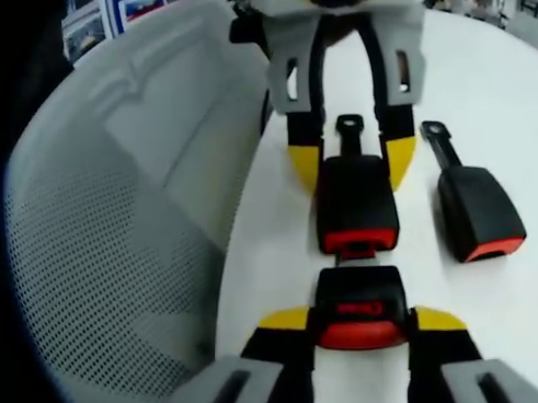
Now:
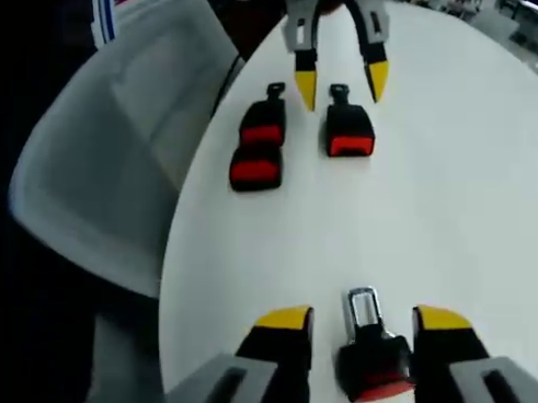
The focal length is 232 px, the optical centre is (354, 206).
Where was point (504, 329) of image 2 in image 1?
out of view
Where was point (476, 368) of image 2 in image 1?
on the gripper
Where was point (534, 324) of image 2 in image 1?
out of view
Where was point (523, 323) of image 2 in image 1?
out of view
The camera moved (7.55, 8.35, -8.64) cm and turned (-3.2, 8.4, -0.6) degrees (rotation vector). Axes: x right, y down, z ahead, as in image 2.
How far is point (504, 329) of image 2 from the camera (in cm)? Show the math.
Match in image 1: out of view, so can't triangulate
Depth by eye ≈ 16.5 cm
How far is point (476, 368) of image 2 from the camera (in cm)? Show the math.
Match in image 1: it moves with the camera, so can't triangulate
Depth by eye ≈ 5.1 cm
